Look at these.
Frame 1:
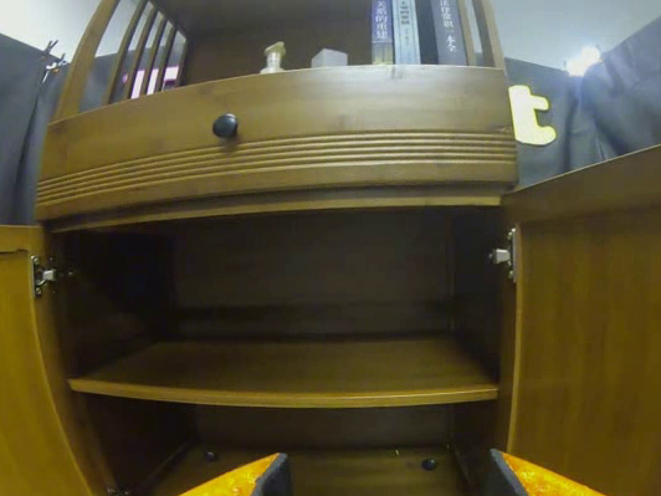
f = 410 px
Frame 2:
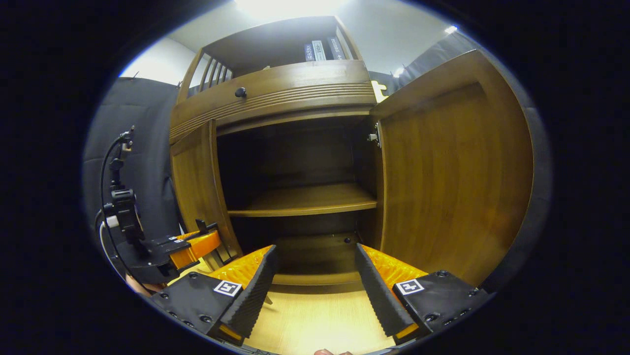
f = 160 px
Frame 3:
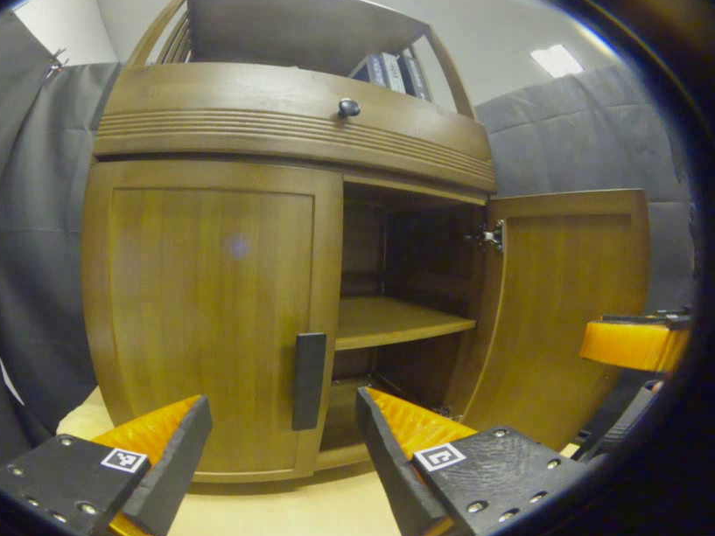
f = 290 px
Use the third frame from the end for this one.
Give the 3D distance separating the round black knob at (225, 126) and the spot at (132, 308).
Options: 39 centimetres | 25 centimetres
39 centimetres
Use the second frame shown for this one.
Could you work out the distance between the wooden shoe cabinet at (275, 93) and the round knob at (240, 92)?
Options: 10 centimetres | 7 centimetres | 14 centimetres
7 centimetres
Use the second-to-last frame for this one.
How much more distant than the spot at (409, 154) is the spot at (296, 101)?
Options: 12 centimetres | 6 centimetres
6 centimetres
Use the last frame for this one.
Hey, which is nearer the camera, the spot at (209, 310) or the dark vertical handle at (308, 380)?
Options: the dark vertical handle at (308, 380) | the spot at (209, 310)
the spot at (209, 310)
